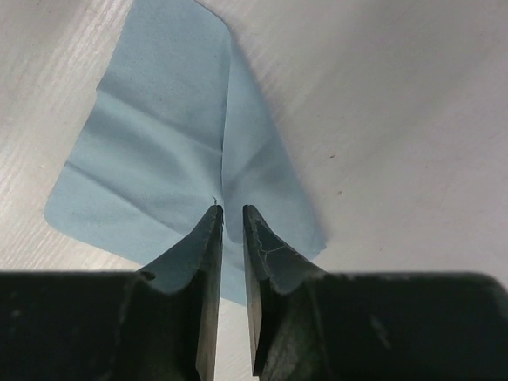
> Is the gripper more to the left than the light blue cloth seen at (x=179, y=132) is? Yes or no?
No.
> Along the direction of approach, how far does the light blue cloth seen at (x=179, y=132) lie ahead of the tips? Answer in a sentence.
The forward distance from the fingertips along the gripper's pointing direction to the light blue cloth seen at (x=179, y=132) is 2.8 cm.
